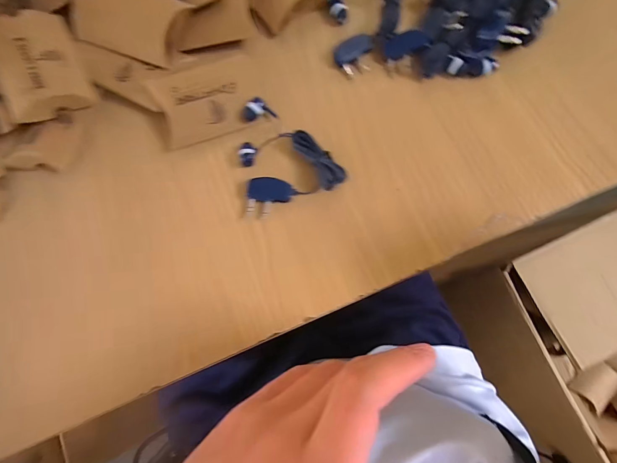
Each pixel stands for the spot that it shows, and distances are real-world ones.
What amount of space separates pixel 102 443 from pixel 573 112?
92.1 centimetres

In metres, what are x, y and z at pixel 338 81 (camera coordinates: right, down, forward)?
(0.026, -0.127, 0.257)

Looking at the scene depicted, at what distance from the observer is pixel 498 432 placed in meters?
0.323

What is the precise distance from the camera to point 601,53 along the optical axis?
258 millimetres

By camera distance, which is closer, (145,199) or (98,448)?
(145,199)

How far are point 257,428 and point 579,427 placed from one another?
542 millimetres

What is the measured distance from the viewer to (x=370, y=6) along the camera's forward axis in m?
0.271

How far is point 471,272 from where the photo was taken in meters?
0.516

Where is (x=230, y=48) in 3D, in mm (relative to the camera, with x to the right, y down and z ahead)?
(-66, -154, 255)

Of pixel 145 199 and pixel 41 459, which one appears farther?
pixel 41 459

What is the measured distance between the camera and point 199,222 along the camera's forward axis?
24.0 cm

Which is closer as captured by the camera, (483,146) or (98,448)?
(483,146)

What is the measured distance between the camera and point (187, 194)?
0.798 ft

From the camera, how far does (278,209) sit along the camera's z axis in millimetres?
234

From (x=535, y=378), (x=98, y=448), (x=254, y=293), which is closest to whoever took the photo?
(x=254, y=293)

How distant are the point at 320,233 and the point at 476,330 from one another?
45.4 centimetres

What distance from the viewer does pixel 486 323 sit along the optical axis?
51.9 centimetres

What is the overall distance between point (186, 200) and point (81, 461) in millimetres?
680

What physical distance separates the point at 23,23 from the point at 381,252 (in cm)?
32.9

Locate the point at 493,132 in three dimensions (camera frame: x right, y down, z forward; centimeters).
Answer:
(15.0, -8.0, 24.7)

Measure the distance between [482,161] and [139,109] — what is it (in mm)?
282

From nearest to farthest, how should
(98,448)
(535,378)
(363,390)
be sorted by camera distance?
(363,390) → (535,378) → (98,448)

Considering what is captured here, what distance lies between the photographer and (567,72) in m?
0.253
